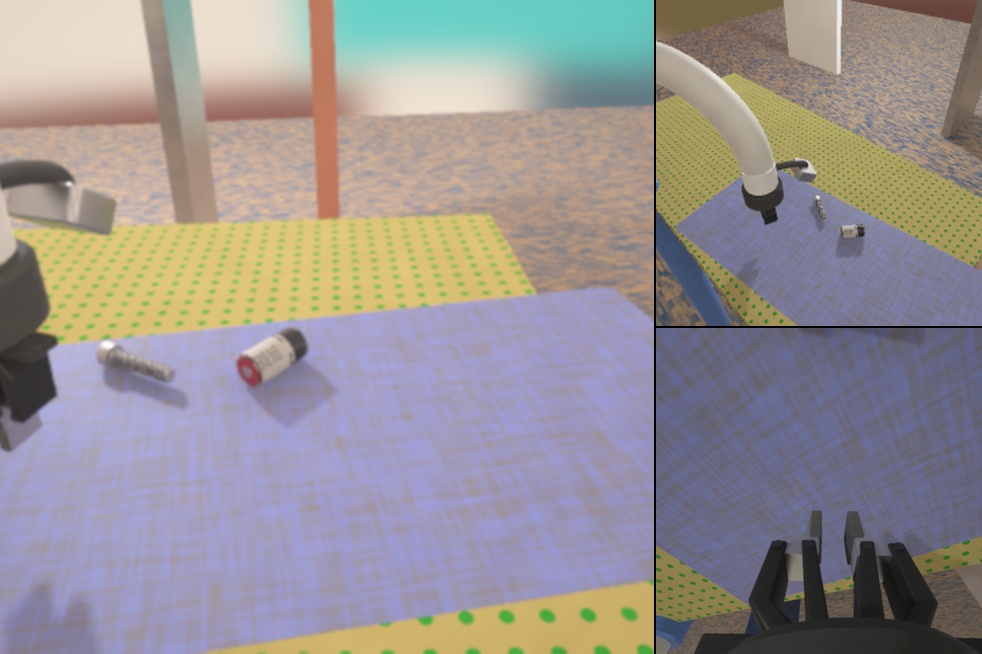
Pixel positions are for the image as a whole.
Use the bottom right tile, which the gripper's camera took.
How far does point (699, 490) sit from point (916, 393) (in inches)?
7.09

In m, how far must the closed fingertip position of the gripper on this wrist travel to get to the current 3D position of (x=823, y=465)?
0.049

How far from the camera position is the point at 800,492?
0.514 feet

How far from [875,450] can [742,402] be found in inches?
3.83

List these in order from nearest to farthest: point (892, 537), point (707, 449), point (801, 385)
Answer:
point (801, 385) < point (707, 449) < point (892, 537)

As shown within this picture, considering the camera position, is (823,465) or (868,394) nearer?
(868,394)

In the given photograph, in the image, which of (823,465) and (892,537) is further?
(892,537)

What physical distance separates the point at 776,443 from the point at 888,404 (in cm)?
8.1

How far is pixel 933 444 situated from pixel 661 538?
0.267m

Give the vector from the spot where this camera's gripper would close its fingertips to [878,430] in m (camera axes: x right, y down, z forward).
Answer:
(0.033, -0.065, 0.009)

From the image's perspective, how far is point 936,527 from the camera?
0.177m

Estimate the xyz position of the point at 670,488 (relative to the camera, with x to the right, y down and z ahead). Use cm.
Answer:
(-12.7, -0.2, 15.6)

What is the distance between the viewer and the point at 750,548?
0.197 m

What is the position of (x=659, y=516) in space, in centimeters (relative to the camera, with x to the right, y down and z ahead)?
(-15.2, 2.5, 17.3)

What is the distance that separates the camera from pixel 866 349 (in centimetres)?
10.4

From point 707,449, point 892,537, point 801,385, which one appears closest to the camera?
point 801,385

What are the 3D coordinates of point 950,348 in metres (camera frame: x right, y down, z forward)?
(0.074, -0.081, 0.103)

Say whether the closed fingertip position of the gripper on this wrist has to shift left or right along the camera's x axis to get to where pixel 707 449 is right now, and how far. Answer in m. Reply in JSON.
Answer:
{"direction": "left", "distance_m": 0.093}

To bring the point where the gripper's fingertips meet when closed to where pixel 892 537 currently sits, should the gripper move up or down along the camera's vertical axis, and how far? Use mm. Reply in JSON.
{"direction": "down", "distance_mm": 25}

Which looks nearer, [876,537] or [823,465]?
[823,465]

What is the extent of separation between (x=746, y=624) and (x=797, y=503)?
9.138ft

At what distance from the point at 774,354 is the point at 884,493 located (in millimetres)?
126

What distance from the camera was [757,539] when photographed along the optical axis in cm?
18.9

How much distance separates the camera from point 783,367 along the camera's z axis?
0.356 ft

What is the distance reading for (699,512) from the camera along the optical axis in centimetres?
17.0

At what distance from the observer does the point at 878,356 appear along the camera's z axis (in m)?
0.105

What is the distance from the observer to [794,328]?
99 millimetres
